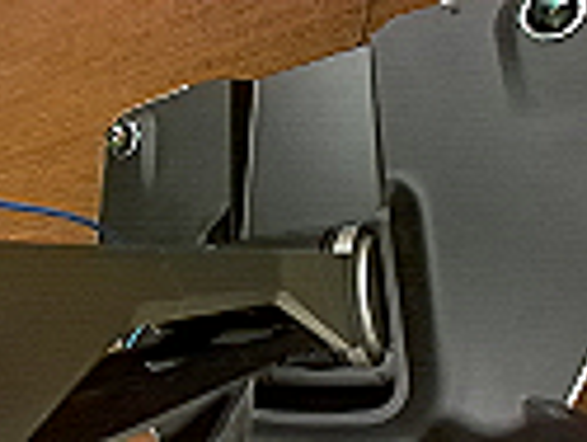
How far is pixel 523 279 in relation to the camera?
35.7 cm

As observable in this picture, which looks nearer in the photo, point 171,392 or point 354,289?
point 171,392

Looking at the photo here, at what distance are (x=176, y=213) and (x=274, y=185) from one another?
13.1 centimetres

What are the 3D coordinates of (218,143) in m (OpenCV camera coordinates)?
(-0.092, -0.097, 0.536)

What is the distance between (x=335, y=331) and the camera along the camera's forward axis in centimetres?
30.8

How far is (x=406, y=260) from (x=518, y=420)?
16.3 centimetres

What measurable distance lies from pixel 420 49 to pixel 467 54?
0.160ft

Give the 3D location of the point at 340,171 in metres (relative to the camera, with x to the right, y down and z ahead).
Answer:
(0.054, -0.056, 0.482)

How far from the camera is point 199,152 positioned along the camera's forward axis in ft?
1.799

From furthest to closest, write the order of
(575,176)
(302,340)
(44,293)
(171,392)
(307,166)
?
(307,166)
(575,176)
(302,340)
(171,392)
(44,293)

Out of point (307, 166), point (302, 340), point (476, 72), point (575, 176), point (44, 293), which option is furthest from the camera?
point (307, 166)

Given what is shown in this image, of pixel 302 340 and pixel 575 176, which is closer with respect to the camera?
pixel 302 340

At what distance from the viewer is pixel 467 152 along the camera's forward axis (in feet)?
1.290

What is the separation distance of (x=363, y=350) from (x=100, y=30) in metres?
1.052

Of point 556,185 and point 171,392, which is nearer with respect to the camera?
point 171,392

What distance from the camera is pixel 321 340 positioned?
31.2 centimetres

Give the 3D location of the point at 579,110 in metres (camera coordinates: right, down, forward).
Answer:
(0.255, -0.098, 0.360)

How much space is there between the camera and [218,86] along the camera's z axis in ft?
1.816

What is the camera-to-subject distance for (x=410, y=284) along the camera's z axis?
390 mm

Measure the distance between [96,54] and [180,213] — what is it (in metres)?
0.745

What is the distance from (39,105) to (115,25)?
30.6 centimetres

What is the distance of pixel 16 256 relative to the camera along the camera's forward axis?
14.9cm

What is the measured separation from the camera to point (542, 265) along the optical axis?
0.353m
